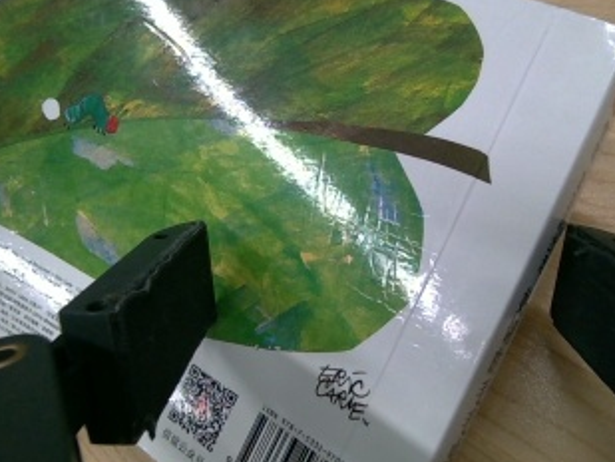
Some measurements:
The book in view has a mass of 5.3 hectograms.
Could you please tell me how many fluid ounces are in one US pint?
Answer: There are 16 US fluid ounces in one US pint.
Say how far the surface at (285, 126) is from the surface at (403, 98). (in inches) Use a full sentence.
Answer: Between the surface at (285, 126) and the surface at (403, 98), the distance is 1.0 inches.
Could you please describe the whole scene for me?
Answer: A glossy book with a white cover lies on a light brown wooden surface, showing a painted green leaf, a small caterpillar and a brown stem. Near its lower edge are a handwritten-style signature, a QR code and part of a barcode. Black gripper parts reach in from the left and right sides, and bright light reflects off the cover.
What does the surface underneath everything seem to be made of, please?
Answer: Light brown wood.
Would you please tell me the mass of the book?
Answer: The book has a mass of 5.3 hectograms.
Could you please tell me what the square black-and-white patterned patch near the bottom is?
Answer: It is a printed QR code.
